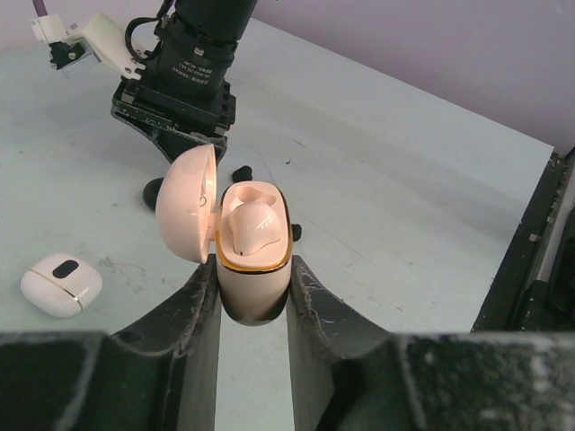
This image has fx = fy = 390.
In this picture, how far from the camera is point (279, 377) (inches)?
=> approx. 10.9 inches
How far is point (234, 305) from point (279, 377) (inches)?
=> approx. 7.4 inches
Assess if point (531, 170) is at a larger distance from the camera than point (234, 305). True or false?
=> true
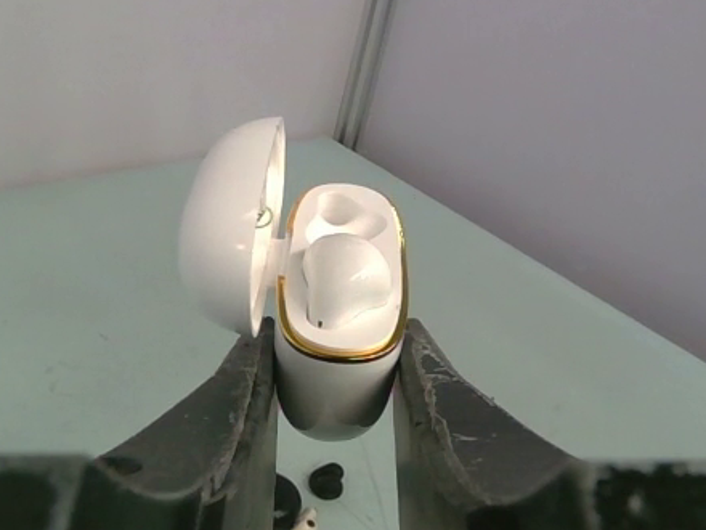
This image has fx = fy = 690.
In this picture, how far from the camera is point (227, 291) (inches)?
=> approx. 4.3 inches
How far is point (618, 48) from point (10, 171) (inches)?
=> approx. 24.7 inches
Assess if point (10, 171) is at a larger distance from the camera than point (89, 448). True or false?
=> true
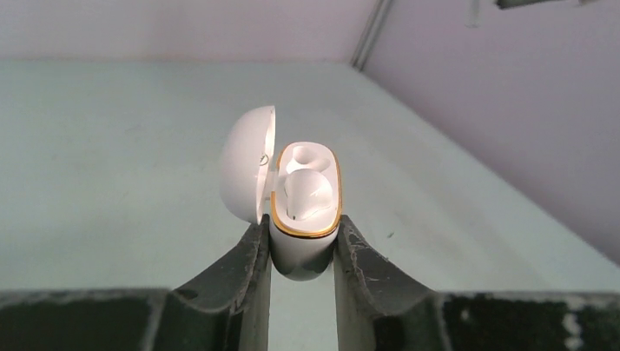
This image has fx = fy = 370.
In this picture, how far from the camera is point (29, 224) (inches)?
=> approx. 12.7 inches
How far is point (330, 315) from point (271, 143) (inches)?
=> approx. 10.6 inches
Assess if point (330, 315) is at a larger distance from the camera than point (281, 216). True or false?
=> true
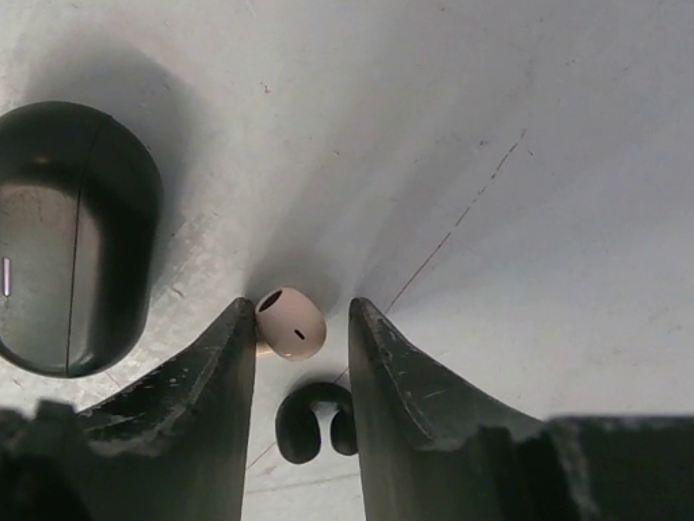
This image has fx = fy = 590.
In this picture, how far from the camera is point (347, 277) (inches)?
=> approx. 5.7 inches
How far is point (616, 377) from point (598, 291) (inches)?
=> approx. 1.3 inches
Assess if point (168, 428) is at a larger distance from the camera than point (616, 377). True or false?
=> false
